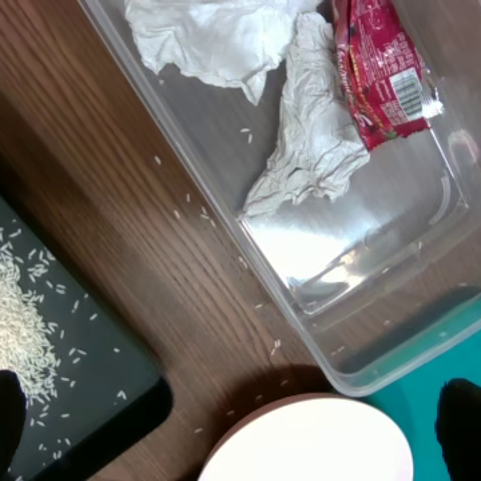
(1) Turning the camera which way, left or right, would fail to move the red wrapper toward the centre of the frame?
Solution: left
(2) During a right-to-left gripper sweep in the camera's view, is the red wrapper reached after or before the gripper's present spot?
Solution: before
